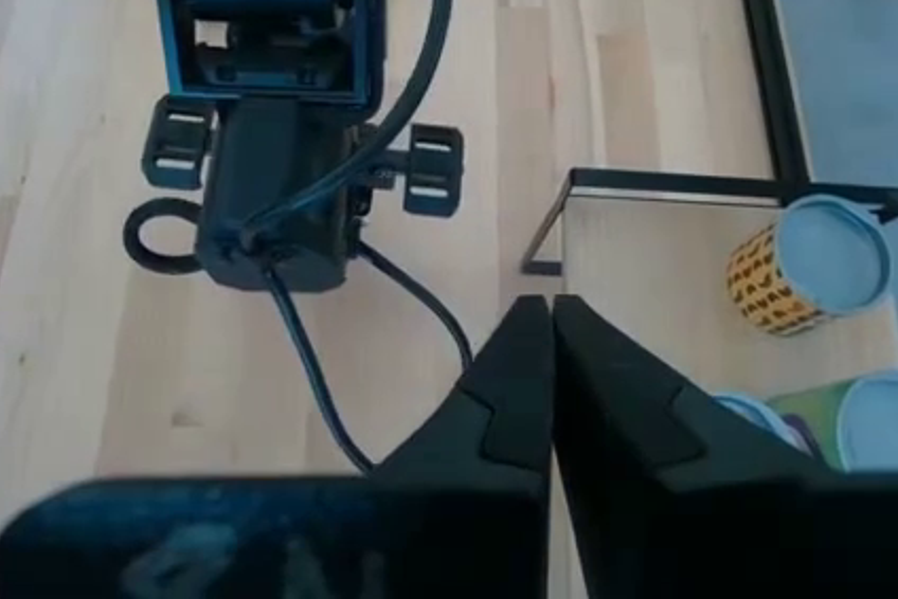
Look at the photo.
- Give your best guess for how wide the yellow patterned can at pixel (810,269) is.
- 5.8 centimetres.
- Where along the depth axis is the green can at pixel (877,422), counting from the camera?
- 29.4 centimetres.
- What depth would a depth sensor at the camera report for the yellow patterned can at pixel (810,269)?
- 34.6 centimetres.
